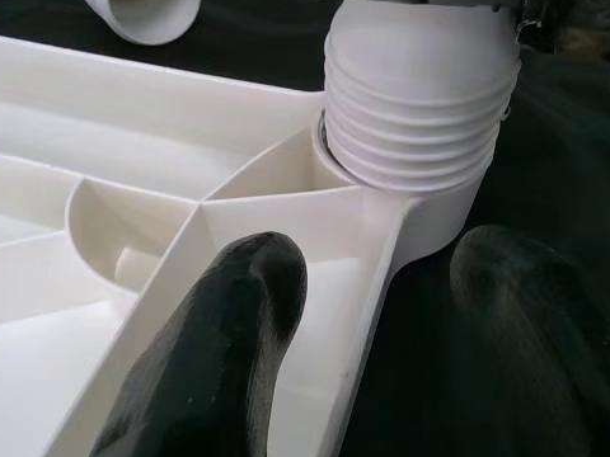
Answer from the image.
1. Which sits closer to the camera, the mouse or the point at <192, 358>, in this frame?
Mouse not visible
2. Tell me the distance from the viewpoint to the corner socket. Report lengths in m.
0.156
